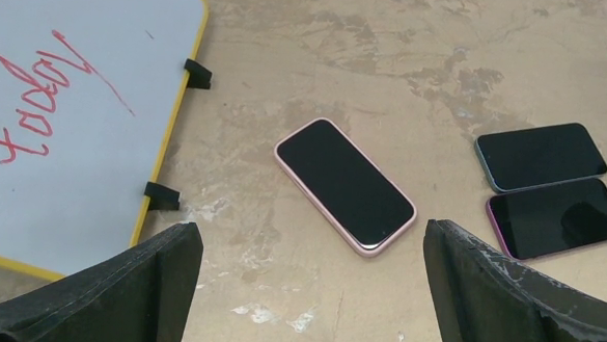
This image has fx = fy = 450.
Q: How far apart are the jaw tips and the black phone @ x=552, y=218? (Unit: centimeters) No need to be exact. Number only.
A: 39
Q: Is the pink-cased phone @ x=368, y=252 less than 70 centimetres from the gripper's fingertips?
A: yes
